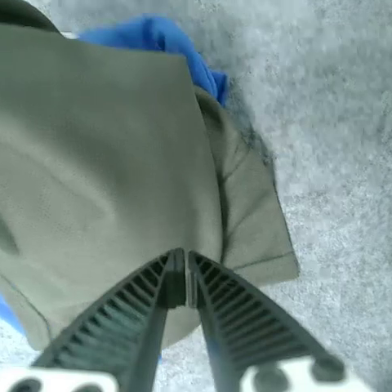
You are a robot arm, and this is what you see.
**Question:** Which of the two, the surface at (42, 153) or the blue shirt located at (162, 37), is further from the camera? Reply in plain English.
**Answer:** That's the blue shirt located at (162, 37).

**Question:** Which of the two, the surface at (382, 313) or the olive shirt located at (94, 181), is further from the camera? Reply in plain English.
**Answer:** That's the surface at (382, 313).

**Question:** Which of the two, the surface at (28, 242) or the surface at (302, 129), is further from the camera? Reply in plain English.
**Answer:** That's the surface at (302, 129).

**Question:** Which of the two, the surface at (139, 52) or the surface at (71, 115), is further from the camera? Reply in plain English.
**Answer:** That's the surface at (139, 52).

**Question:** Can you tell how far the surface at (61, 187) is from the camera in millimetres? Reply in plain English.
**Answer:** Estimated at 147 mm.

